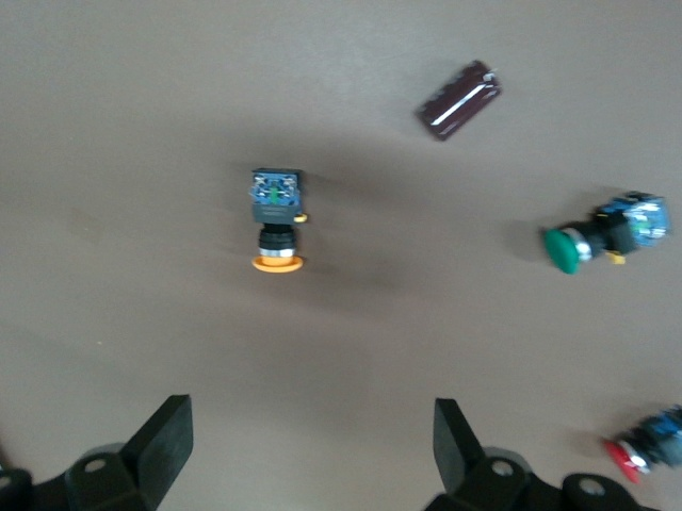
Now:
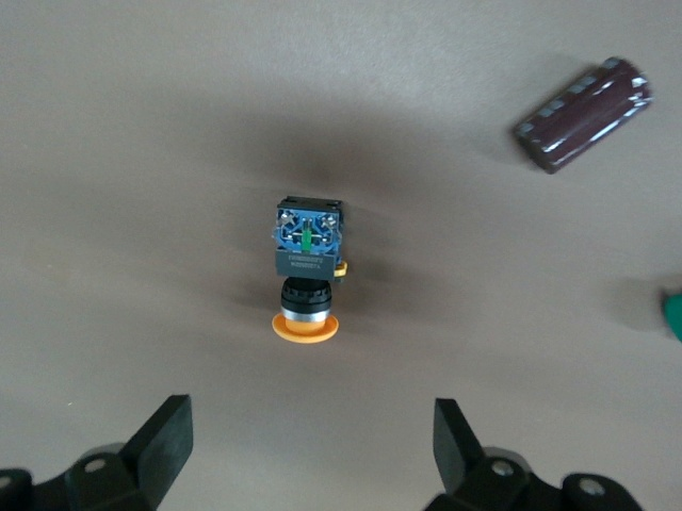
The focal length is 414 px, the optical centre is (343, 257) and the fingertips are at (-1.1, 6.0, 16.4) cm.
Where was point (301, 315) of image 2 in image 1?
[272, 252]
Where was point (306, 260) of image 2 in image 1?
[274, 209]
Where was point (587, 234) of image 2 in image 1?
[478, 187]
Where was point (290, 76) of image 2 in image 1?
[258, 80]
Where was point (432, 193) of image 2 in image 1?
[364, 160]
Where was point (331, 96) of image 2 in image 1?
[288, 93]
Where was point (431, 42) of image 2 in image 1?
[355, 53]
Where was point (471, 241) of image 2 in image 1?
[396, 195]
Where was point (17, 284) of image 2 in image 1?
[61, 244]
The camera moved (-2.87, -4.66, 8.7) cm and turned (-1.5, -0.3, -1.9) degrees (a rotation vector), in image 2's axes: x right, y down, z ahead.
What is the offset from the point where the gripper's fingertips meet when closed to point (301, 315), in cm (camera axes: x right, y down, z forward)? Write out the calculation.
Match in image 1: (272, 252)
Lens distortion: small
With the camera's turn undone = (272, 252) rotated by (1.5, 0.3, 1.9) degrees = (275, 239)
Parallax in y = 239 − 315 = -76 px
Pixels from centre = 239 − 257 = -18 px
Depth = (focal length × move down − pixels from centre × move ahead) ÷ parallax = (414 × (-4.66) − (-18) × 8.7) ÷ (-76) = (-1929.24 − (-156.6)) ÷ (-76) = -1772.64 ÷ (-76) = 23.3 cm
Right of the camera = (x − centre x) × depth ÷ focal length = (301 − 343) × 23.3 ÷ 414 = -2.4 cm
Down from the camera = (y − centre y) × depth ÷ focal length = (315 − 257) × 23.3 ÷ 414 = 3.3 cm
From the fingertips = (right, down, depth) − fingertips = (-2.4, 3.3, 23.3) − (-1.1, 6.0, 16.4) = (-1.3, -2.7, 6.9) cm
Between the fingers? no
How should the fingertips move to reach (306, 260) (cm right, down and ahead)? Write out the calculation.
Match in image 1: (274, 209)
Lens distortion: small
With the camera's turn undone = (274, 209) rotated by (1.5, 0.3, 1.9) degrees = (278, 196)
Parallax in y = 196 − 260 = -64 px
Pixels from centre = 196 − 257 = -61 px
Depth = (focal length × move down − pixels from centre × move ahead) ÷ parallax = (414 × (-4.66) − (-61) × 8.7) ÷ (-64) = (-1929.24 − (-530.7)) ÷ (-64) = -1398.54 ÷ (-64) = 21.9 cm
Right of the camera = (x − centre x) × depth ÷ focal length = (306 − 343) × 21.9 ÷ 414 = -2.0 cm
Down from the camera = (y − centre y) × depth ÷ focal length = (260 − 257) × 21.9 ÷ 414 = 0.2 cm
From the fingertips = (right, down, depth) − fingertips = (-2.0, 0.2, 21.9) − (-1.1, 6.0, 16.4) = (-0.9, -5.8, 5.5) cm
Between the fingers? no
